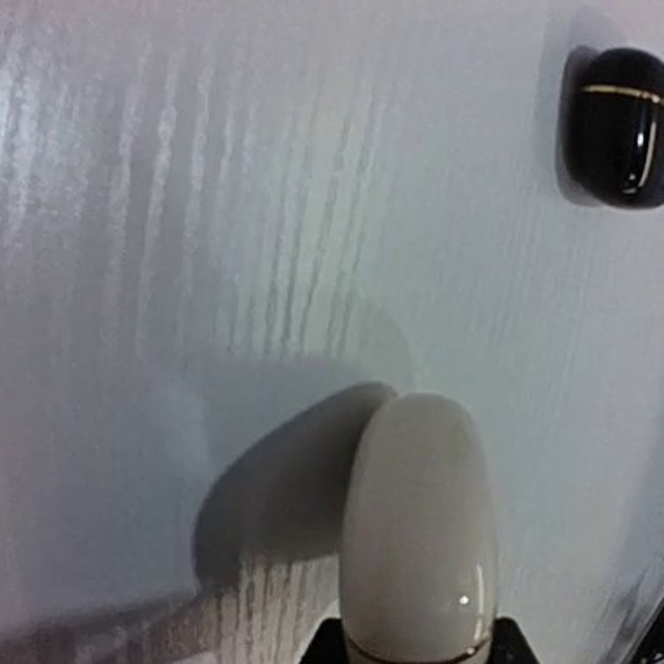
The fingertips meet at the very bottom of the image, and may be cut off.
the whitish earbud position wrt fingertips: 0.0 cm to the right, 3.2 cm up and 1.0 cm back
